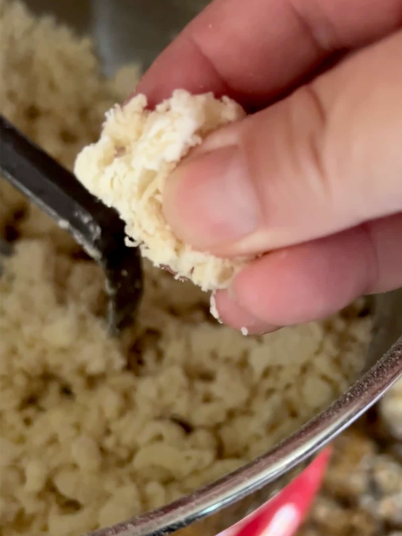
the dough crumb near (147, 175) distance from lens (mm) ... 163
the dough crumb near (147, 175) width (real) (mm) ... 30
